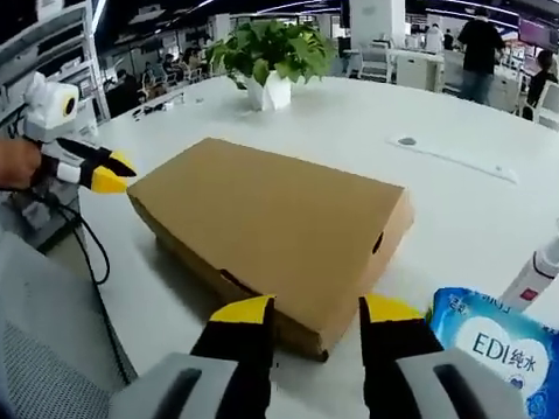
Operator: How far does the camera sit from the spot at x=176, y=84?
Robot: 191.9 inches.
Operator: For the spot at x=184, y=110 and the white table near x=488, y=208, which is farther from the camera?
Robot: The spot at x=184, y=110.
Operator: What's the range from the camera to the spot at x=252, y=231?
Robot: 7.6 inches.
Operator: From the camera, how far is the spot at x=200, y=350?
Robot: 2.8 inches.
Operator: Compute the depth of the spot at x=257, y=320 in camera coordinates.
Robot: 3.6 inches.
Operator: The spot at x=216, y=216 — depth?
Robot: 8.5 inches.
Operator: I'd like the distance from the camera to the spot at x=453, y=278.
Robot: 8.3 inches.
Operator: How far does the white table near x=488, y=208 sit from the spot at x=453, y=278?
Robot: 6.3 inches.
